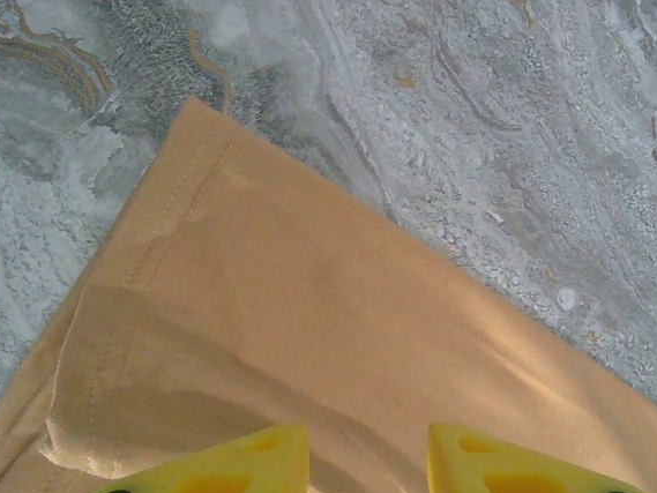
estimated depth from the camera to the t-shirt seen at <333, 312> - 17.4 cm.
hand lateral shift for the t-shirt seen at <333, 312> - Left 1.3 cm.
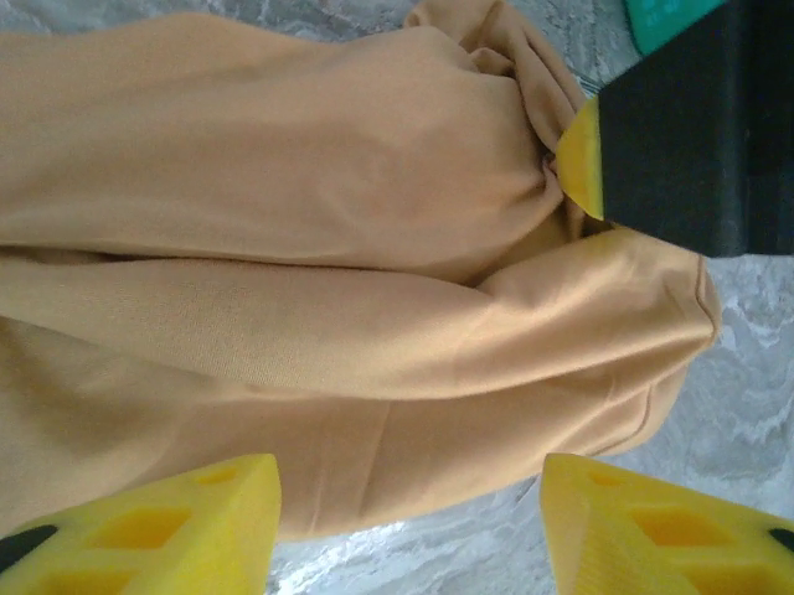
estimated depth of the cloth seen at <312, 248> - 13.9 cm.
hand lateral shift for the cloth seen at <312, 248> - Left 2.8 cm.
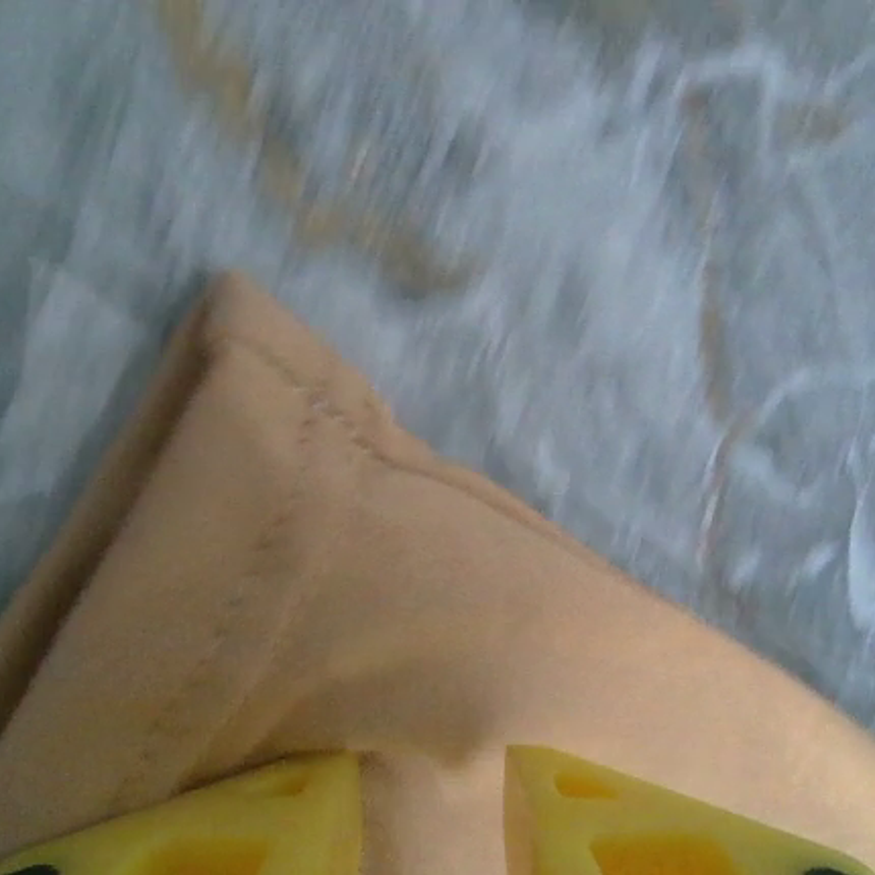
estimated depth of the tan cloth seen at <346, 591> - 8.5 cm.
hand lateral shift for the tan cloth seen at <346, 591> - Left 0.9 cm.
